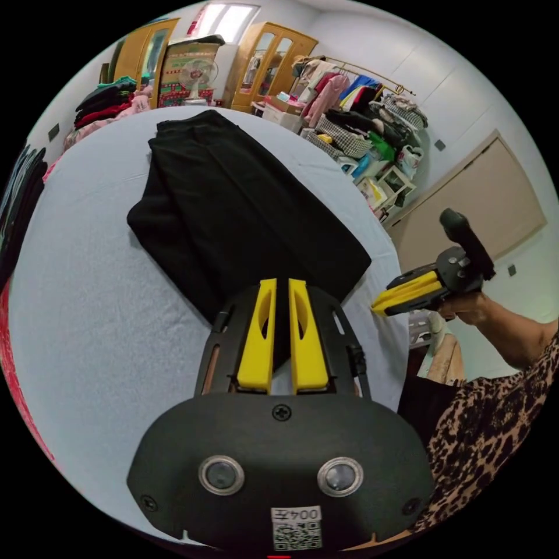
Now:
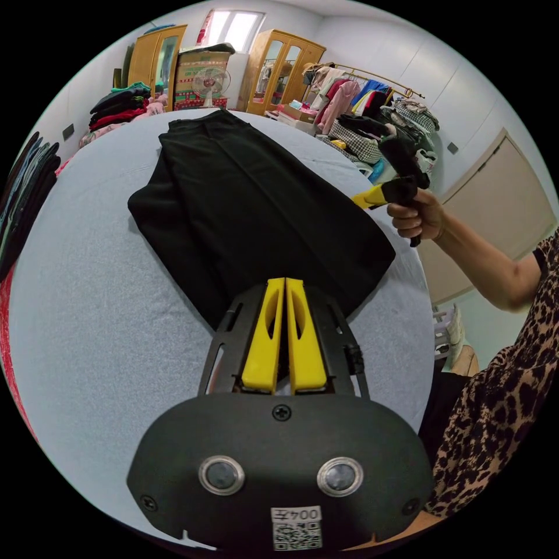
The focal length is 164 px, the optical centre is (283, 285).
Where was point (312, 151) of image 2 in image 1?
[299, 154]
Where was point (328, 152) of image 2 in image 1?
[314, 153]
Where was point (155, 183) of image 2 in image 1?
[150, 195]
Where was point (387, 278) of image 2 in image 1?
[364, 279]
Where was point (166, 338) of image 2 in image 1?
[181, 343]
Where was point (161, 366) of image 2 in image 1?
[178, 367]
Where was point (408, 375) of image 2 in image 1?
[383, 364]
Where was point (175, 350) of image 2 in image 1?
[189, 352]
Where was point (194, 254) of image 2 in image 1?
[197, 269]
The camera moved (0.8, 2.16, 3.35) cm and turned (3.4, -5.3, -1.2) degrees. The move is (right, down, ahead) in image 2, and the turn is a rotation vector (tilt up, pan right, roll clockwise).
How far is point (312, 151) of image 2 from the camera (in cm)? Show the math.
Match in image 1: (299, 154)
Lens distortion: too large to triangulate
Depth ≈ 38.1 cm
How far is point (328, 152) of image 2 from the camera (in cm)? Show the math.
Match in image 1: (314, 153)
Lens distortion: too large to triangulate
Depth ≈ 41.4 cm
